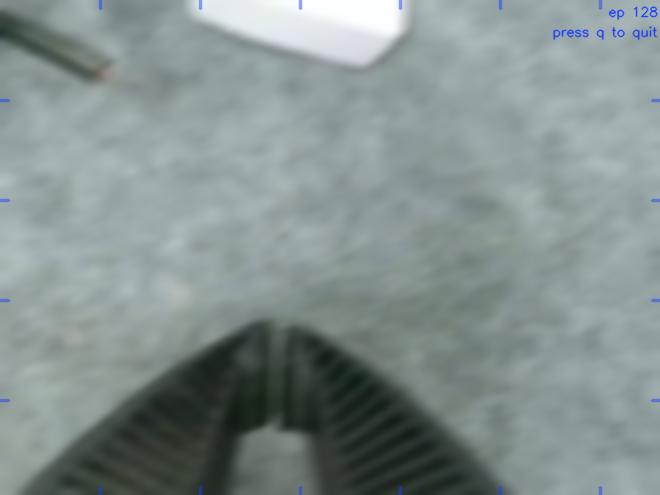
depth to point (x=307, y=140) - 169 mm
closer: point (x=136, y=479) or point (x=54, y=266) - point (x=136, y=479)
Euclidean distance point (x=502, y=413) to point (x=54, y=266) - 114 mm
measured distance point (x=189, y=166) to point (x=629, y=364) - 131 mm
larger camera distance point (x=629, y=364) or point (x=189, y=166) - point (x=629, y=364)
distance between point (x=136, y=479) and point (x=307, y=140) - 101 mm
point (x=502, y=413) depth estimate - 174 mm
